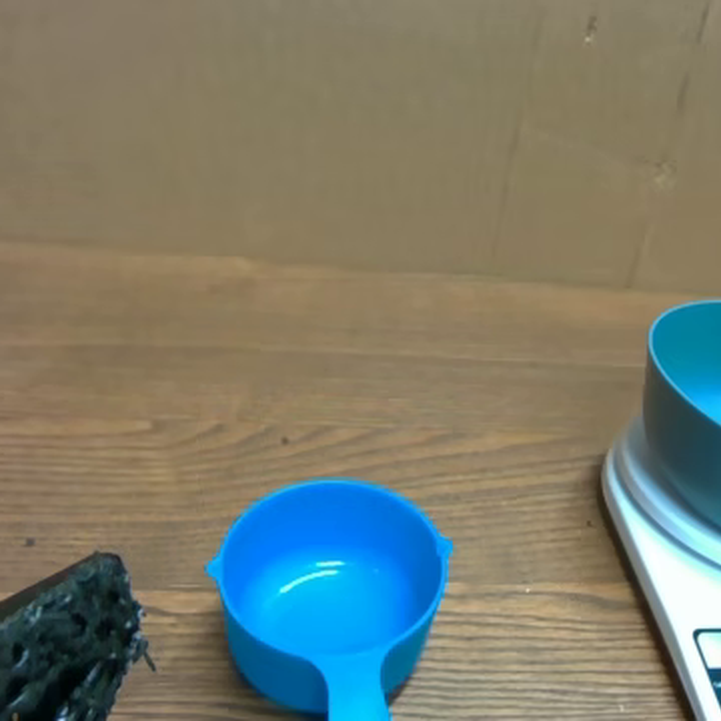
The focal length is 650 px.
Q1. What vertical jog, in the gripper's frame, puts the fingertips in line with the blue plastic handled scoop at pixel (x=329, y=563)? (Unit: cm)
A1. Down 13.5 centimetres

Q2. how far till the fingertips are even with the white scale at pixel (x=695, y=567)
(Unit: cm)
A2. Approx. 16.1 centimetres

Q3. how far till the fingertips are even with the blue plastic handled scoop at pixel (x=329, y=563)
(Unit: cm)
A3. Approx. 15.0 centimetres

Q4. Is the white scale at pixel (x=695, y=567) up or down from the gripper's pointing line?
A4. Down

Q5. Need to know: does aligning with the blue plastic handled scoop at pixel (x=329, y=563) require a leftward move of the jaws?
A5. Yes

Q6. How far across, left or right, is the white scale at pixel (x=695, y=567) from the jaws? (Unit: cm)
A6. Right 11.3 centimetres

